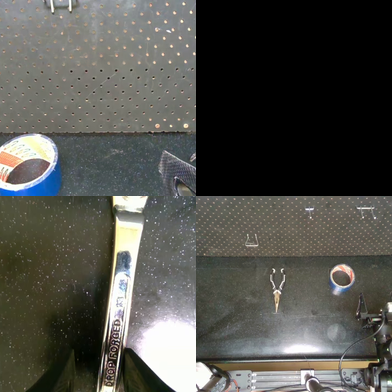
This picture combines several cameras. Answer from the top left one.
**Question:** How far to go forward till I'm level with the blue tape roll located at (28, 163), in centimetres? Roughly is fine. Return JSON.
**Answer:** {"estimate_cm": 12}

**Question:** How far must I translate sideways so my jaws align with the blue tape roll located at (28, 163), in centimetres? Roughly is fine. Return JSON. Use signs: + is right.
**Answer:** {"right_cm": -8}

